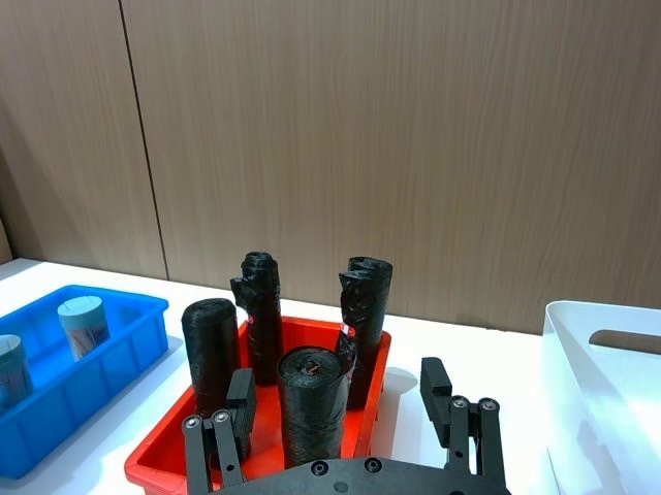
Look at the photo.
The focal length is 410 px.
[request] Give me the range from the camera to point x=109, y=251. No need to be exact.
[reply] 78 centimetres.
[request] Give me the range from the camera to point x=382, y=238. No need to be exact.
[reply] 61 centimetres.
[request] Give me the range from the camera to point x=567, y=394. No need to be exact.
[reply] 34 centimetres.
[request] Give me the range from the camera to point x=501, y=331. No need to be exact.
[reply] 60 centimetres.
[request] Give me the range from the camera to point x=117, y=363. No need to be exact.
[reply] 47 centimetres.
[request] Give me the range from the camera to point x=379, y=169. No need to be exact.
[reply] 57 centimetres.
